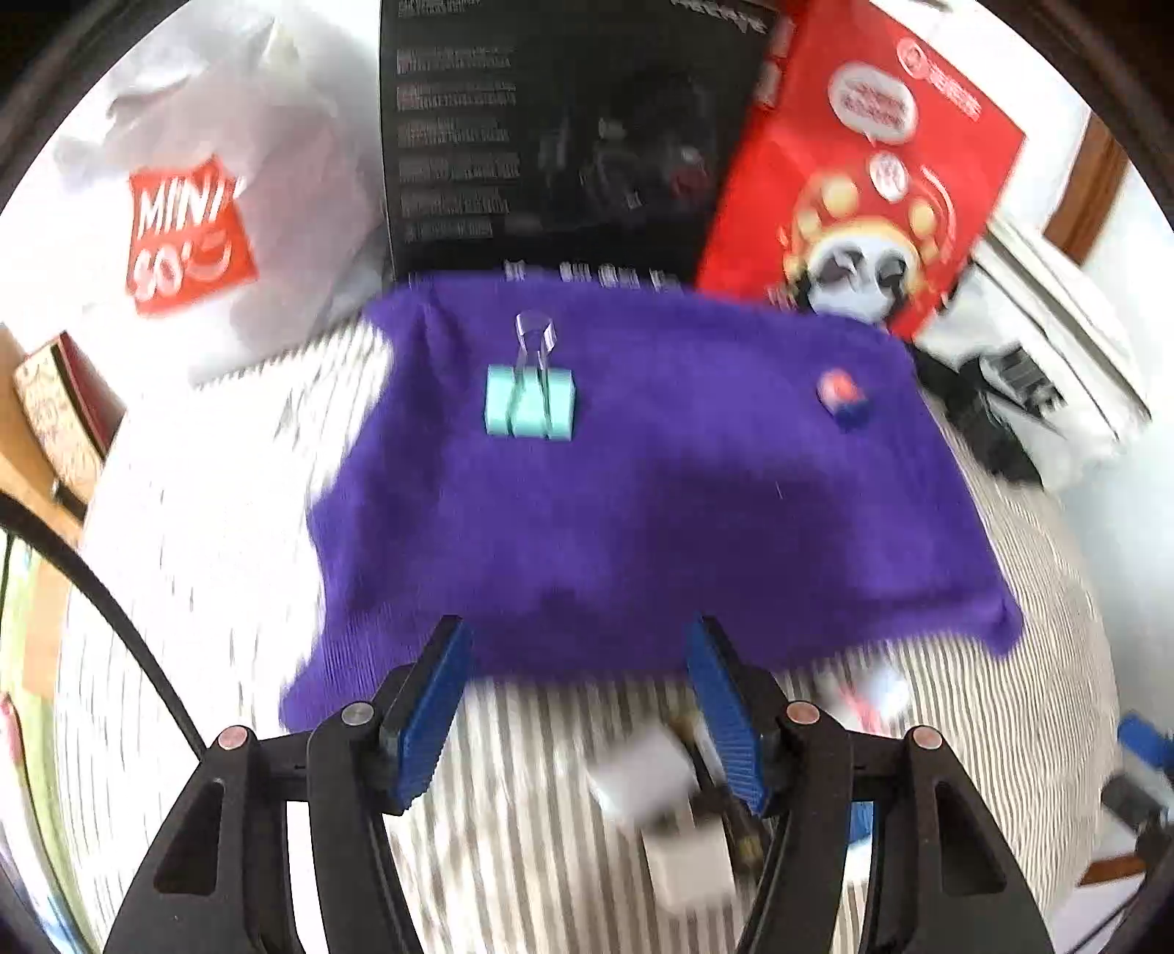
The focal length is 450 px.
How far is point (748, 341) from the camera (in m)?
0.259
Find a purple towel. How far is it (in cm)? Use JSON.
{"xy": [706, 485], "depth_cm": 21.3}
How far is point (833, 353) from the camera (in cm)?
26.3
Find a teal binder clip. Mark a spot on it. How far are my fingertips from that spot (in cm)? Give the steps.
Where the fingertips would meet: at (578, 626), depth: about 13.1 cm
Teal binder clip: at (532, 395), depth: about 20.8 cm
Forward = object depth - fingertip depth = 20.8 - 13.1 = 7.7 cm
Right of the fingertips: about -2.2 cm
Down from the fingertips: about -8.9 cm
Straight-line distance = sqrt(forward^2 + right^2 + down^2) = sqrt(7.7^2 + (-2.2)^2 + (-8.9)^2) = 12.0 cm
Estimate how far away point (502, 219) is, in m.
0.229
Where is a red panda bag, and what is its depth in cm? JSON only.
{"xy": [862, 190], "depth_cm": 19.5}
